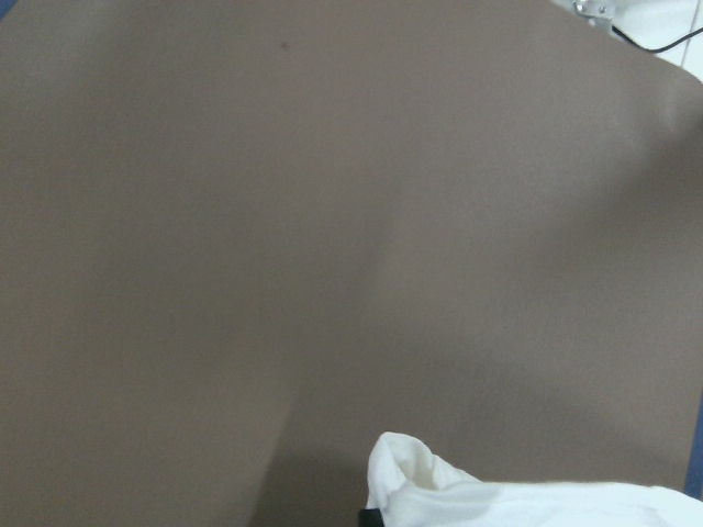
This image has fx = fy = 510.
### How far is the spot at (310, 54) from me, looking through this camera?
Seen from the camera, the spot at (310, 54) lies at a depth of 26.1 cm.

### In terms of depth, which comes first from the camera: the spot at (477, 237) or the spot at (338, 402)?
Between the spot at (477, 237) and the spot at (338, 402), the lens is nearest to the spot at (338, 402).

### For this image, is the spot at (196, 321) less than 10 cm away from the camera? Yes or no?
no

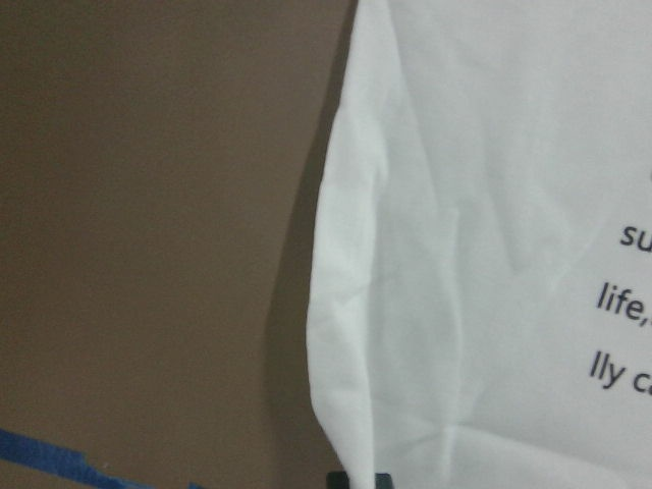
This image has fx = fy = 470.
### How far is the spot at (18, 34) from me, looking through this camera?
Seen from the camera, the spot at (18, 34) lies at a depth of 15.7 cm.

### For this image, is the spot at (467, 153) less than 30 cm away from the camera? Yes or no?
yes

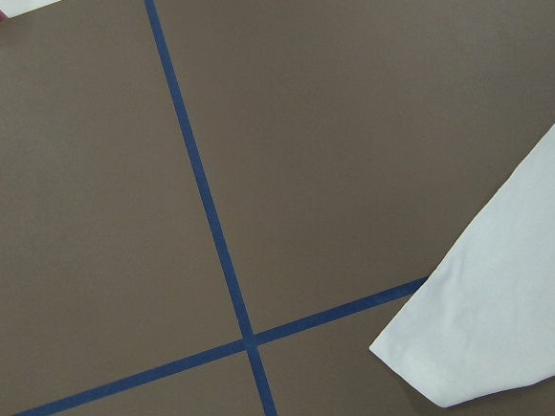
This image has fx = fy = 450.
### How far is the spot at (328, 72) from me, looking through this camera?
Seen from the camera, the spot at (328, 72) lies at a depth of 44.1 cm.

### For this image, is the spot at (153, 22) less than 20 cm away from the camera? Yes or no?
no

